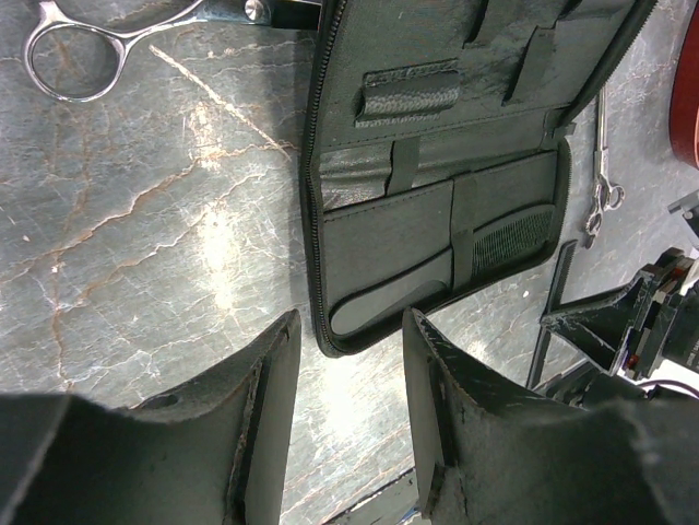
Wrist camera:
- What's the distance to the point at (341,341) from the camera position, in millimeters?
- about 248 mm
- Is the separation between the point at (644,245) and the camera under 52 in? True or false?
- true
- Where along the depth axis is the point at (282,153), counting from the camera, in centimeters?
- about 19.2 cm
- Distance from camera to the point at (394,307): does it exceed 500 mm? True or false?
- false
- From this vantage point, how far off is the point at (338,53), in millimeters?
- about 155 mm
